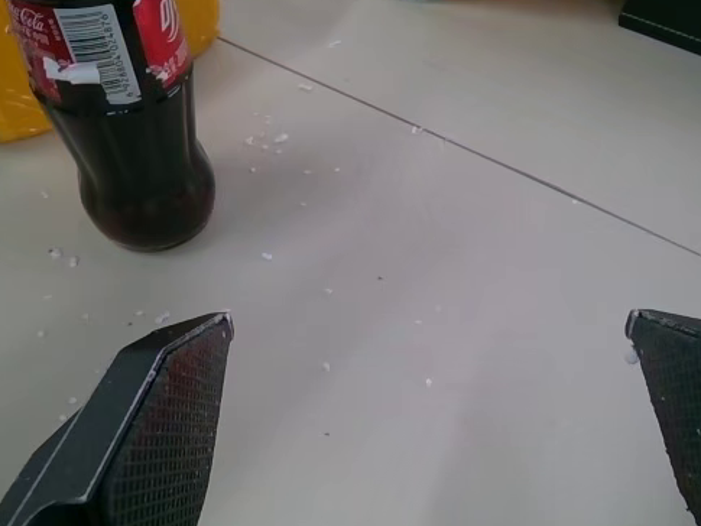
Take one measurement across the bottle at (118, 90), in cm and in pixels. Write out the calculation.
True span ≈ 5.2 cm
Endpoints: (45, 112), (191, 69)
Span in pixels = √((191 − 45)² + (112 − 69)²) = 152 px
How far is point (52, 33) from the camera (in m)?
0.171
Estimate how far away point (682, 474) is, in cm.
8.4
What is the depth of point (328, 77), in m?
0.355
